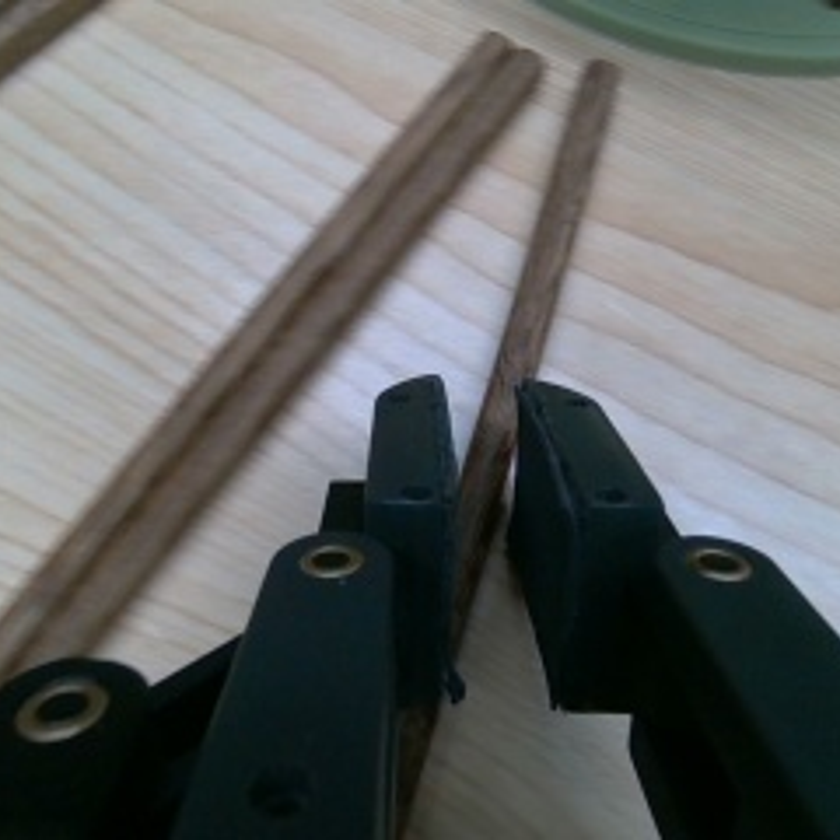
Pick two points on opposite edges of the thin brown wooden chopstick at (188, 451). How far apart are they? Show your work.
Real size ~ 1.2 cm
Edge pixels: (159, 427), (223, 480)
Apparent size = sqrt((223 - 159)**2 + (480 - 427)**2) = 83 px
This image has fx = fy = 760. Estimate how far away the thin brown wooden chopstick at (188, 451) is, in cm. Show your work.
Depth = focal length * real size / apparent size = 760 * 1.2 / 83 = 11.0 cm
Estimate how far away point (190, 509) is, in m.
0.109
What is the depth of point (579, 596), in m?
0.075
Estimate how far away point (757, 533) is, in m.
0.113
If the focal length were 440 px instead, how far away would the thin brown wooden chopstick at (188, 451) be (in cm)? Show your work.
Depth = focal length * real size / apparent size = 440 * 1.2 / 83 = 6.4 cm
